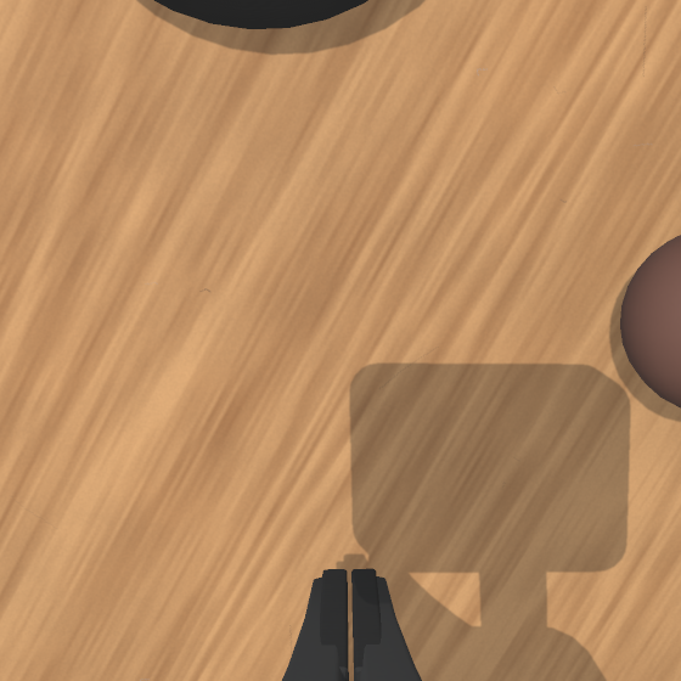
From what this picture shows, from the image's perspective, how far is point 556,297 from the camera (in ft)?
0.55

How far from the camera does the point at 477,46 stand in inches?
6.29

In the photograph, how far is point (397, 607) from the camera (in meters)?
0.18

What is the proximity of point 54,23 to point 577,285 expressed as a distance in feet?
0.46

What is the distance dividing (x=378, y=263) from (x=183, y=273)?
48 mm

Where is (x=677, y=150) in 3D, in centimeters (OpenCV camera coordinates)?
(8.2, -4.6, 16.5)

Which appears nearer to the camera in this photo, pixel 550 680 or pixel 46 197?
pixel 46 197

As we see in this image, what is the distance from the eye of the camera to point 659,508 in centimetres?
17.8

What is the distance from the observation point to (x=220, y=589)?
17.6cm

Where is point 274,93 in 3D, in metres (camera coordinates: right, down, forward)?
(-0.016, -0.058, 0.159)

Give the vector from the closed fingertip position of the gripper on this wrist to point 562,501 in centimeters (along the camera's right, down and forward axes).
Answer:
(5.6, -1.2, 2.7)

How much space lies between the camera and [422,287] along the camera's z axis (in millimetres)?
167

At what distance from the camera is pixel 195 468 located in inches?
6.75

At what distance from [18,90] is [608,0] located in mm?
140

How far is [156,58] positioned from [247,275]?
54 mm

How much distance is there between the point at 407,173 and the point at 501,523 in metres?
0.09

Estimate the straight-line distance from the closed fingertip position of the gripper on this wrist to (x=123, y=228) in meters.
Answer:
0.10

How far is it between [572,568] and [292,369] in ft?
0.30

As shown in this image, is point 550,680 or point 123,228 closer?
point 123,228

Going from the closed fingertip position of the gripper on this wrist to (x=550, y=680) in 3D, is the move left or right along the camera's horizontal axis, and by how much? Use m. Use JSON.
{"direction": "right", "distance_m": 0.055}

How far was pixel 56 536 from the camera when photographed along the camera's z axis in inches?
6.79

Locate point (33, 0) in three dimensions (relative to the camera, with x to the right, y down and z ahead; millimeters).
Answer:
(-70, -78, 155)

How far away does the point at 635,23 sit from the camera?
16.0 cm
